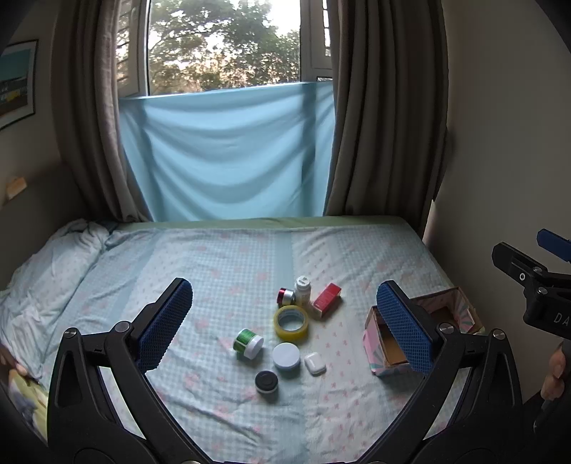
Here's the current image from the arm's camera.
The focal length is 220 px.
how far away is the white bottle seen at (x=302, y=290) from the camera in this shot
About 595 mm
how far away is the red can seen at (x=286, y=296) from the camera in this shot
About 621 mm
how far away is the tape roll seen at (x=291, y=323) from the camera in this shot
About 588 mm
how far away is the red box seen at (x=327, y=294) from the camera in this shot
About 625 mm
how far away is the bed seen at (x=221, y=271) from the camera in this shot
About 758 mm
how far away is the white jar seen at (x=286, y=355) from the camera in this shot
About 466 mm
